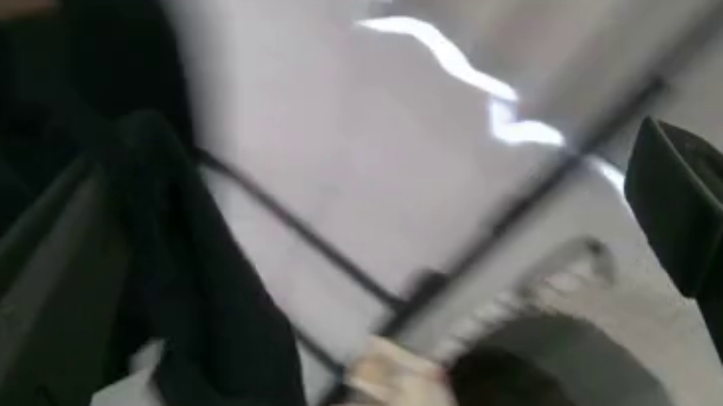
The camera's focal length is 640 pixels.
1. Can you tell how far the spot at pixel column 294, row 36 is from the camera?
Roughly 141.6 centimeters from the viewpoint.
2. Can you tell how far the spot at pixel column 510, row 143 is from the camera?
Roughly 148.8 centimeters from the viewpoint.
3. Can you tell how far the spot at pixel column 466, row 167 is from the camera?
Roughly 141.5 centimeters from the viewpoint.
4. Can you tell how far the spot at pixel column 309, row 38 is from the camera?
Roughly 142.9 centimeters from the viewpoint.
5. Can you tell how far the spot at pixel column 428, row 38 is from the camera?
Roughly 153.8 centimeters from the viewpoint.
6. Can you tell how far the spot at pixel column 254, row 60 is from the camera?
Roughly 135.1 centimeters from the viewpoint.
